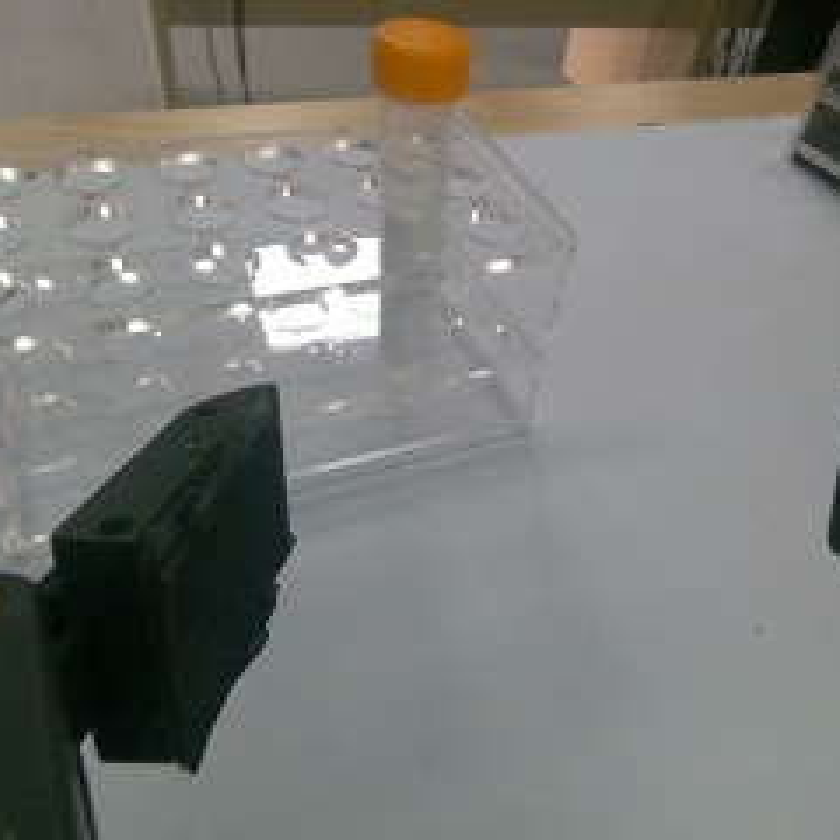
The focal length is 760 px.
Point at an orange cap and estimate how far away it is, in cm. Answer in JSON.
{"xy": [418, 71], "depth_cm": 15.6}
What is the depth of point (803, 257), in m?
0.356
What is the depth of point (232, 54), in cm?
143.8
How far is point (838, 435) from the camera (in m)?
0.272
